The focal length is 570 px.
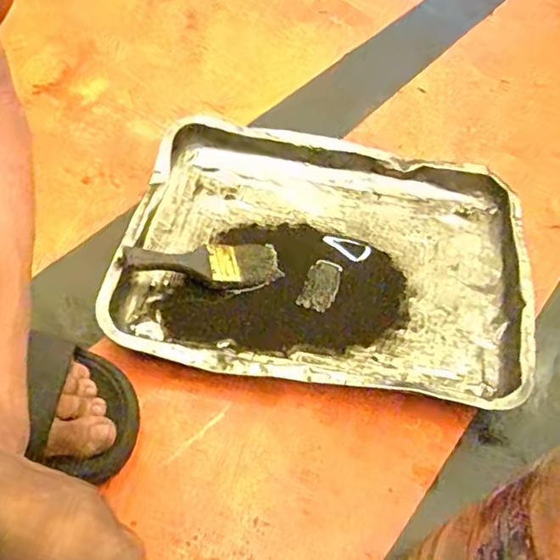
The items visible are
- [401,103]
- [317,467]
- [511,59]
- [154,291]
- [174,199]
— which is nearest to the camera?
[317,467]

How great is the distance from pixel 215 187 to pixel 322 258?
14.3cm

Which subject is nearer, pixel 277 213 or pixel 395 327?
pixel 395 327

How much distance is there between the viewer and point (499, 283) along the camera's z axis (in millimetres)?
565

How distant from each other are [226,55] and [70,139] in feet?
0.872

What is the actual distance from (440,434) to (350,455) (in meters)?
0.084

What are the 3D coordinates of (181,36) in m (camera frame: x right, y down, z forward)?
(-0.143, -0.351, 0.817)

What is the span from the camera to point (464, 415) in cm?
50.2

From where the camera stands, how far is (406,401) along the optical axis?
50.5 centimetres

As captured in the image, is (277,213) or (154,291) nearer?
(154,291)

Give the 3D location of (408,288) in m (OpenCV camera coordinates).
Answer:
(0.131, 0.008, 0.575)

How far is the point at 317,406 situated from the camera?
1.619 ft

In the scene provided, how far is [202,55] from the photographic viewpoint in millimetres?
797

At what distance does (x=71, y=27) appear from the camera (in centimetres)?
80.3

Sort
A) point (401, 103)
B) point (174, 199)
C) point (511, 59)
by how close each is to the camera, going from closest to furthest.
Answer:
1. point (174, 199)
2. point (401, 103)
3. point (511, 59)

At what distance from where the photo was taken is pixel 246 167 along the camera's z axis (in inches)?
24.97

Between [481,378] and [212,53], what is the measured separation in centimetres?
57.3

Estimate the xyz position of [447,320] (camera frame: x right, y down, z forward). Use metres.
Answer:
(0.163, 0.039, 0.550)

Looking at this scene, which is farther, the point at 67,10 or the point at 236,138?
the point at 67,10

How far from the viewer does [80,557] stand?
0.371ft

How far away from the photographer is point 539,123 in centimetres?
75.5

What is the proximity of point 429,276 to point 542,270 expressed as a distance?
0.440 ft

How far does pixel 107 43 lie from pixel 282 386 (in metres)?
0.570
